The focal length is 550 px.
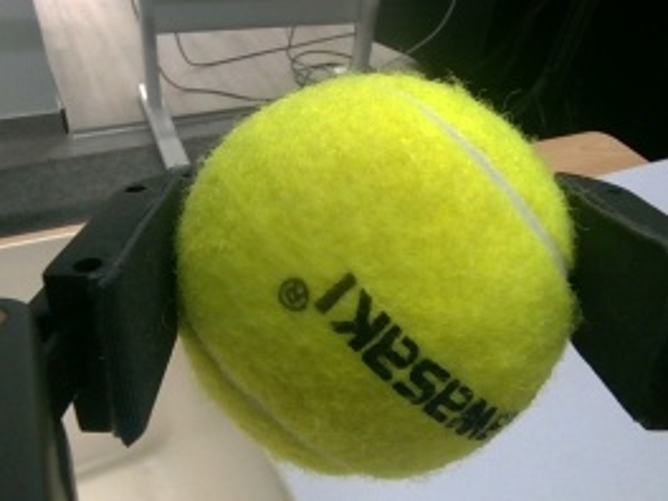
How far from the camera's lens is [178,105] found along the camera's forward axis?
1916 mm

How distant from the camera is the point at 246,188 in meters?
0.084

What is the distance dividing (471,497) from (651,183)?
0.449 metres

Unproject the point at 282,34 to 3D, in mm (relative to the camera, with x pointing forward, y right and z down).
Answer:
(2510, -237, -985)

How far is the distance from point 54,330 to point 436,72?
215.0cm

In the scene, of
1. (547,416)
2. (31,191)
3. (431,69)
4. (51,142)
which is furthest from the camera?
(431,69)

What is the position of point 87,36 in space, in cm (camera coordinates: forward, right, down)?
(221.5, -99.8, -86.4)

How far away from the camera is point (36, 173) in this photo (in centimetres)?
153.6

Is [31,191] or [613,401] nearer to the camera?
[613,401]

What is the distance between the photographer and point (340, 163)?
0.079 metres

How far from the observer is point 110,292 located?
7.3 cm

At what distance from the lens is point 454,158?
79 mm

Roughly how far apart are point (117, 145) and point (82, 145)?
102mm

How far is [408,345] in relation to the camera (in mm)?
79

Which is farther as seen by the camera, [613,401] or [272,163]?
[613,401]

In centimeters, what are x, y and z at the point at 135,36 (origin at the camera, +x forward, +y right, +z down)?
(227.5, -82.4, -88.6)

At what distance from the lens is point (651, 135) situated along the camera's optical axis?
4.509 ft

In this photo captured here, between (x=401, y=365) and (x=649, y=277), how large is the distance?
1.54 inches

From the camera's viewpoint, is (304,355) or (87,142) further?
(87,142)

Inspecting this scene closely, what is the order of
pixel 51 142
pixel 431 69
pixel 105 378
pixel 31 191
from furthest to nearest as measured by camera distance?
pixel 431 69 > pixel 51 142 > pixel 31 191 > pixel 105 378

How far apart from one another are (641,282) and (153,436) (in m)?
0.274

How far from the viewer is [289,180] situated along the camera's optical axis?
8.0 cm

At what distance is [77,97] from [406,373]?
81.29 inches
